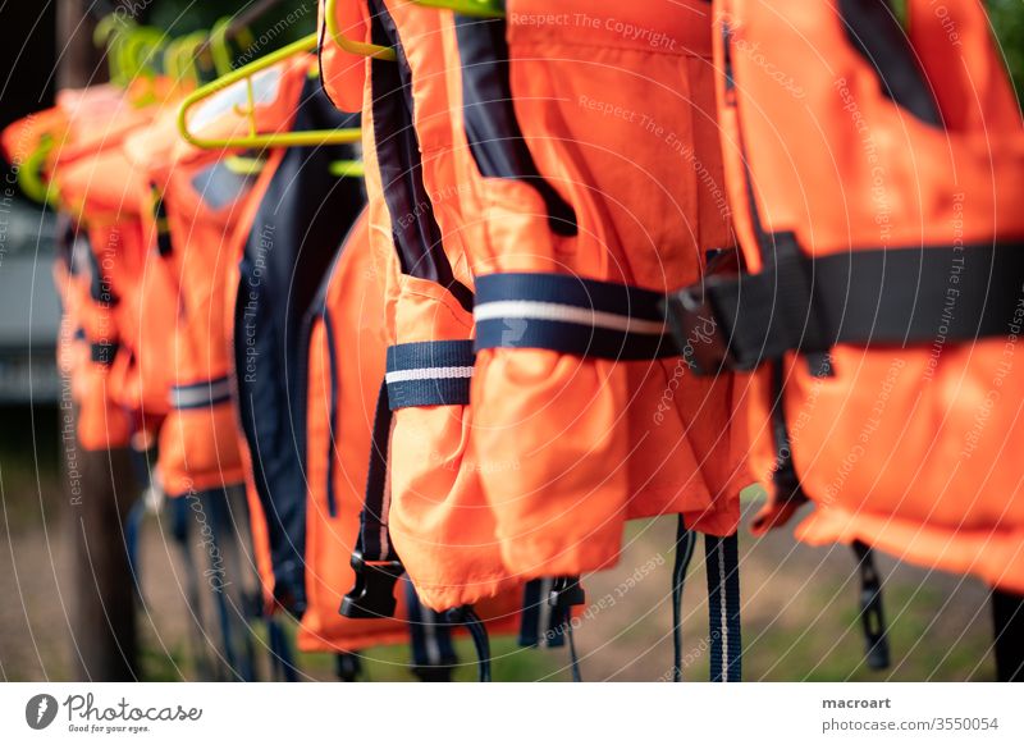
### Could you figure out which of the plastic buckle near (698, 330) and the yellow plastic hanger near (251, 109) is farther away? Tell me briefly.
Farther: the yellow plastic hanger

### Seen from the camera, which is farther off, pixel (368, 99) or pixel (816, 26)? Answer in a sentence.
That would be pixel (368, 99).

### Please verify whether the lens is less than 600 mm from the black strap near (400, 392).
No.

### Is the distance from the camera to pixel (493, 311) greater than the distance to pixel (319, 298)?
No.

### What's the length of the vector from the yellow plastic hanger near (251, 109) to the plastic buckle near (698, 330)? Tell me briefly.
Somewhere around 416 mm.

